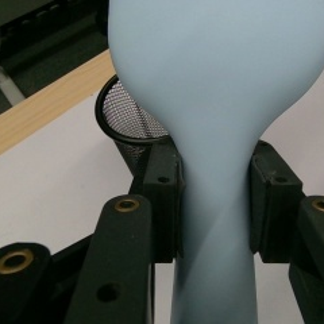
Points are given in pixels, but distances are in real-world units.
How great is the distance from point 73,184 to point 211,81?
0.254 meters

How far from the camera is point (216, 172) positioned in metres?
0.092

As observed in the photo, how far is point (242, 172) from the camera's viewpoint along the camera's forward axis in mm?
93

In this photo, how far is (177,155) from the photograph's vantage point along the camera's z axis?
0.098 m

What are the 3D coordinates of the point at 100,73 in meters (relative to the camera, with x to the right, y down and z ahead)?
(-0.088, -0.129, 0.439)

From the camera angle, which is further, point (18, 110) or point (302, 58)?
point (18, 110)

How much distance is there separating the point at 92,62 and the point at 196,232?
42.2 cm

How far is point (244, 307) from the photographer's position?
0.089m

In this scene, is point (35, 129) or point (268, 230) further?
point (35, 129)

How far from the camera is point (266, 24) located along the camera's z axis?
0.072 meters

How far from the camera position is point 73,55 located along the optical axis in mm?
1645

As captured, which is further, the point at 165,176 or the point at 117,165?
the point at 117,165

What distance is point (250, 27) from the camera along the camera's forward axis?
0.236 feet

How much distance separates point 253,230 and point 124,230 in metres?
0.045

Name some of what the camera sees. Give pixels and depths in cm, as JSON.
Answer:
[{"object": "handle", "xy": [216, 203], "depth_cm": 9.2}]

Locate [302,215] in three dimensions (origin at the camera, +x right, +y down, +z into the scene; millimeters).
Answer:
(35, 13, 70)

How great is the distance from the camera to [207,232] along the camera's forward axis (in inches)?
3.59

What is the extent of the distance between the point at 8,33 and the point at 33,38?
16.1 cm
